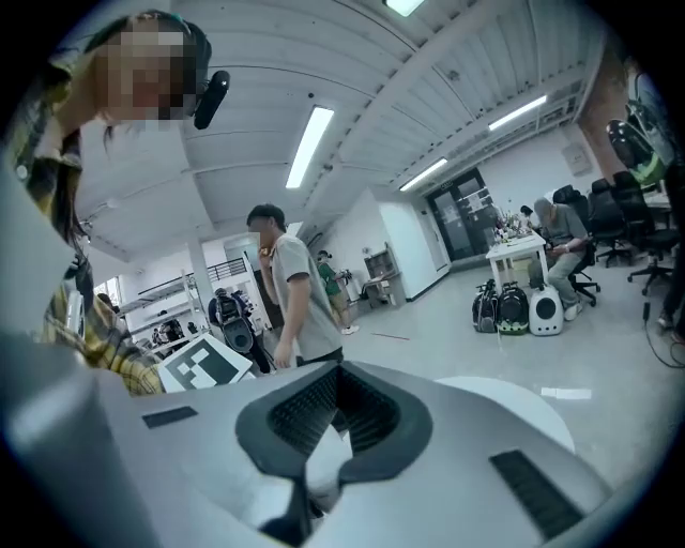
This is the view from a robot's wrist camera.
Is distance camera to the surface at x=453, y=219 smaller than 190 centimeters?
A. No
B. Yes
A.
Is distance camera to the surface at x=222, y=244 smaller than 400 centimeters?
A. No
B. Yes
A.
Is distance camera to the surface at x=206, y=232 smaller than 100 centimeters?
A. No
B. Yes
A.
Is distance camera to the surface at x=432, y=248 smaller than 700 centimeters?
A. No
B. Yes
B.
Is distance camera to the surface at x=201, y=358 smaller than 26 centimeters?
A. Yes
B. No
A.
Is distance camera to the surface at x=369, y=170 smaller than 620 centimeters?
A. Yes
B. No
A.
